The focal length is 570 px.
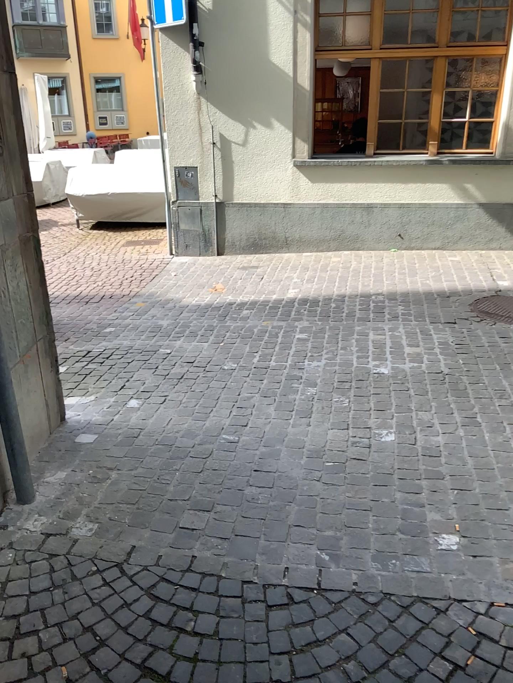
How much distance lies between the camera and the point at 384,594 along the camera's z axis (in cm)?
196

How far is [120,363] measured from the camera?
408 cm

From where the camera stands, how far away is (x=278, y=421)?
3188 mm

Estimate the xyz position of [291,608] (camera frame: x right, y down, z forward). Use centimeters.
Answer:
(12, 93, 192)

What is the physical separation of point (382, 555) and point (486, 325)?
2.92m

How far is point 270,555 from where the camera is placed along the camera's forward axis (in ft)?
7.13

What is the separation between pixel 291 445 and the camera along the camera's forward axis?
2941 millimetres

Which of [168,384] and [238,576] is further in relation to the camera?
[168,384]

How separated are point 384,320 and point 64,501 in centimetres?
311

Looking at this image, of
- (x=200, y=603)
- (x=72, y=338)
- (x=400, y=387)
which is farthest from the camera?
(x=72, y=338)

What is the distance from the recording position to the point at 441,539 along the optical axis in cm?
222

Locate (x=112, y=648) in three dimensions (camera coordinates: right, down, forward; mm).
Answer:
(-444, 977, 1762)

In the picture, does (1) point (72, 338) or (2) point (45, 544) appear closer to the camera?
(2) point (45, 544)

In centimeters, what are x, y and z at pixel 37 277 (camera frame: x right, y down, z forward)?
(-116, -30, 302)

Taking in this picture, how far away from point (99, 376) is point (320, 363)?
1529mm

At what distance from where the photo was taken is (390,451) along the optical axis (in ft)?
9.34

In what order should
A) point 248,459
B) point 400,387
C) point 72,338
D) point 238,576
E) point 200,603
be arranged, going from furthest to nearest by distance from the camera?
point 72,338, point 400,387, point 248,459, point 238,576, point 200,603

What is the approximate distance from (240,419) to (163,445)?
1.61 ft

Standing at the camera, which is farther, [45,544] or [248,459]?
[248,459]

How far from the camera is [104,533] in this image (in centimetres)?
226

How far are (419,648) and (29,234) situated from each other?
248 cm

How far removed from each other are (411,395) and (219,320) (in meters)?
2.00

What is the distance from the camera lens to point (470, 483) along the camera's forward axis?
254 cm
